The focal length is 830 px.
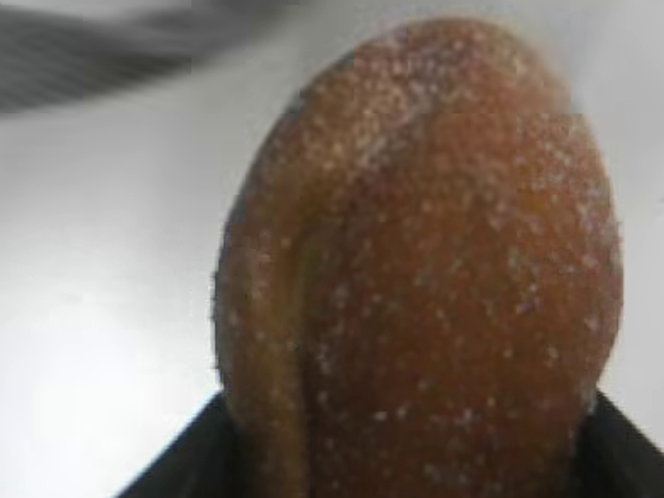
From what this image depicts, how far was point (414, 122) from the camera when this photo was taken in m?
0.106

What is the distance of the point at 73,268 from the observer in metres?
0.183

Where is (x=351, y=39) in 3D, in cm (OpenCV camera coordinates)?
(0.4, -4.4, 17.6)

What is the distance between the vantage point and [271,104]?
17.8 centimetres

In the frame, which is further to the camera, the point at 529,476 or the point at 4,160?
the point at 4,160

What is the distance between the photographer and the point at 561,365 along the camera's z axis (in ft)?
0.340

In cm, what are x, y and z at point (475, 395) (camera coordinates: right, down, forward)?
(1.8, 1.8, 10.0)

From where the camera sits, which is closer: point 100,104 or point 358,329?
point 358,329

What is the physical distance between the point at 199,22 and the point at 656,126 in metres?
0.103

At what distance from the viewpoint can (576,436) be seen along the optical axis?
0.327 ft

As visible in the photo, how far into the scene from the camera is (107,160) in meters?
0.178

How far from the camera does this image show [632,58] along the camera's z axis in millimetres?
182

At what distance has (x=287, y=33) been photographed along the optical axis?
0.175m

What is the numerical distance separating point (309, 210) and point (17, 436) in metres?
0.118

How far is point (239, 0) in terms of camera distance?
0.565 ft

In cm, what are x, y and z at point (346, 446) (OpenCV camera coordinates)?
(0.2, 2.4, 10.2)

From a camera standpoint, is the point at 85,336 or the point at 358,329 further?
the point at 85,336

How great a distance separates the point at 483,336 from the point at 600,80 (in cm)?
10.4

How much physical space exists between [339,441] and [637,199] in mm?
119

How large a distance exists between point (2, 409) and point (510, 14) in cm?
13.9
